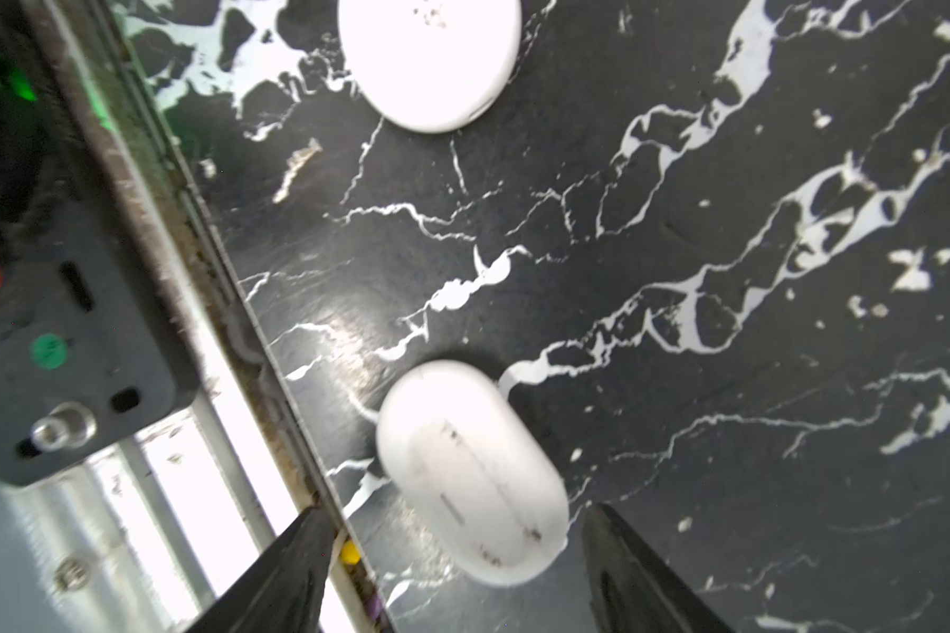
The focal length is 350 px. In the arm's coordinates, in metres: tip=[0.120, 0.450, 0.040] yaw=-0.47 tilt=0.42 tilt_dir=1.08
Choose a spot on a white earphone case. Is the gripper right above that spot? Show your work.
White earphone case: at (471, 470)
Going straight down, the gripper lands at: (460, 515)
Gap right in the picture ≈ 0.003 m
Gap up in the picture ≈ 0.012 m
Picture right, in the arm's axes = (cos(yaw), sin(yaw)) = (cos(-0.47), sin(-0.47)) = (0.892, -0.453)
Picture up, in the arm's axes = (-sin(yaw), cos(yaw)) = (0.453, 0.892)
Move = gap right × picture right + gap up × picture up = 0.003 × (0.892, -0.453) + 0.012 × (0.453, 0.892) = (0.008, 0.009) m
Target = tip + move = (0.120, 0.450) + (0.008, 0.009) = (0.128, 0.459) m
Length of the move = √(0.008² + 0.009²) = 0.012 m
Lined up (within 0.02 m)? 0.012 < 0.02, so yes
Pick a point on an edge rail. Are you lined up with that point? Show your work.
Edge rail: at (229, 329)
Going straight down, the gripper lands at: (460, 515)
Gap right in the picture ≈ -0.077 m
Gap up in the picture ≈ 0.046 m
Picture right, in the arm's axes = (cos(yaw), sin(yaw)) = (cos(-0.47), sin(-0.47)) = (0.892, -0.453)
Picture up, in the arm's axes = (-sin(yaw), cos(yaw)) = (0.453, 0.892)
Move = gap right × picture right + gap up × picture up = -0.077 × (0.892, -0.453) + 0.046 × (0.453, 0.892) = (-0.048, 0.076) m
Target = tip + move = (0.120, 0.450) + (-0.048, 0.076) = (0.072, 0.526) m
Length of the move = √((-0.048)² + 0.076²) = 0.090 m
Lined up (within 0.02 m)? 0.090 ≥ 0.02, so no
